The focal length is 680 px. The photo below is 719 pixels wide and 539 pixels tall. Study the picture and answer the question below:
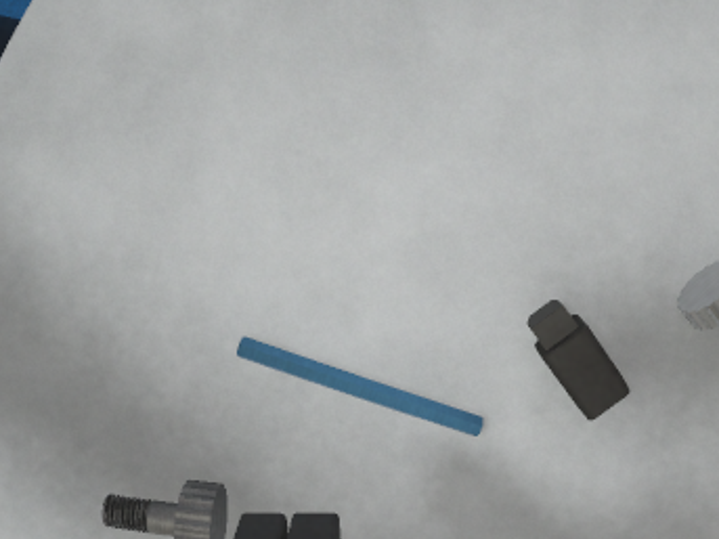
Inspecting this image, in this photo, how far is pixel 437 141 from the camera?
0.199 meters

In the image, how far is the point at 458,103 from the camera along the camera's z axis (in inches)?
7.73

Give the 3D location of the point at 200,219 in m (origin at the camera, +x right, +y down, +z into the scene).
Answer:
(-0.049, -0.016, 0.207)

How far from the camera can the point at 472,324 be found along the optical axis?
0.688 feet

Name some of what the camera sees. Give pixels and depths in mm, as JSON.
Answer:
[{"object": "plug", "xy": [577, 359], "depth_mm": 194}, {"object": "bolt", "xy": [187, 521], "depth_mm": 201}]

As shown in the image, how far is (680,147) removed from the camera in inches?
7.66

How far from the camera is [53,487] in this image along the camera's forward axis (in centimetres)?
23.1

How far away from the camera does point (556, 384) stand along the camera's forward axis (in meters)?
0.213

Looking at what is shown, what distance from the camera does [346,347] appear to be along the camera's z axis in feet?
0.700

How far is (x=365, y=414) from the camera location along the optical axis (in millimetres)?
218
